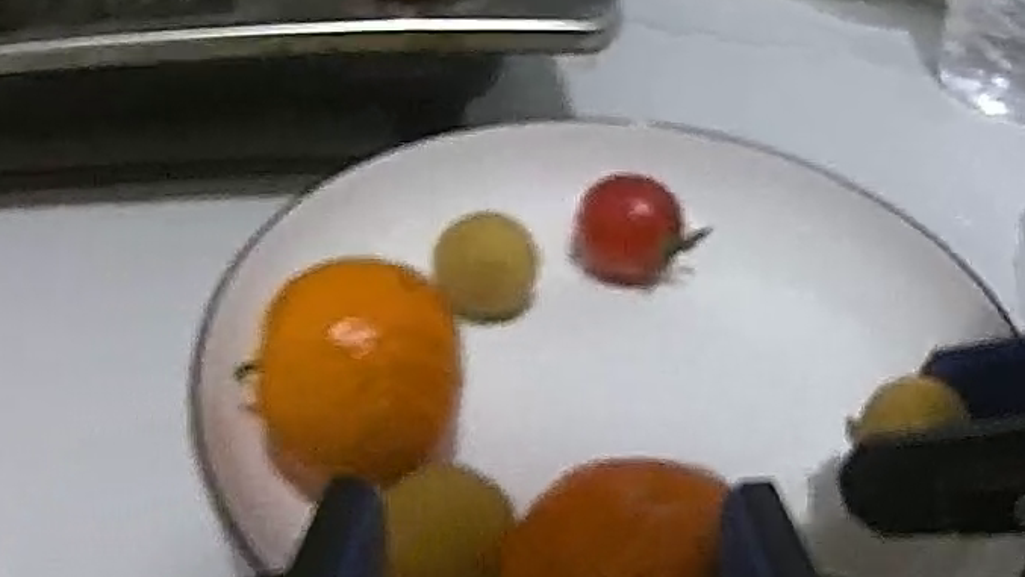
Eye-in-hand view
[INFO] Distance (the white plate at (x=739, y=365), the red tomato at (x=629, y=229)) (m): 0.042
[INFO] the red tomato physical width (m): 0.028
